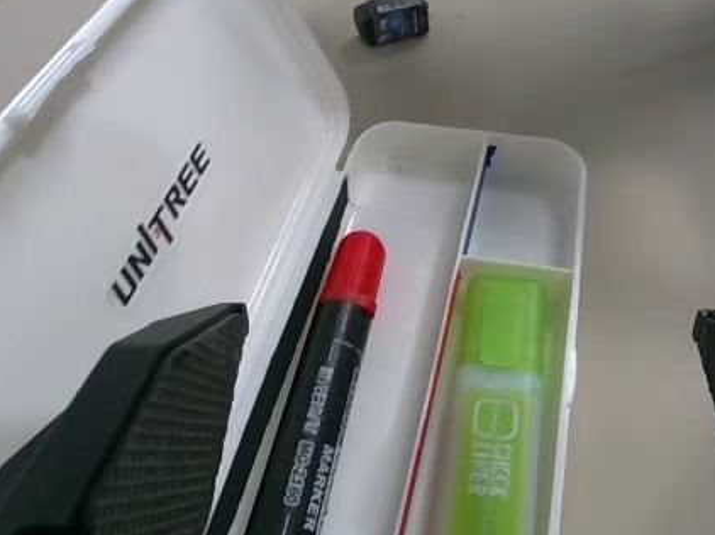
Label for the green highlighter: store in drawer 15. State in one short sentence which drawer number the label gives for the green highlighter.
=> The green highlighter goes in drawer 15.
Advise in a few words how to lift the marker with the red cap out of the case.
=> Grip its barrel, not the cap.
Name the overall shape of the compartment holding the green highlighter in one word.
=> Rectangular
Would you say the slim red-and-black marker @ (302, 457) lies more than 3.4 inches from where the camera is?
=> Yes.
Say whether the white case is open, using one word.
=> Yes
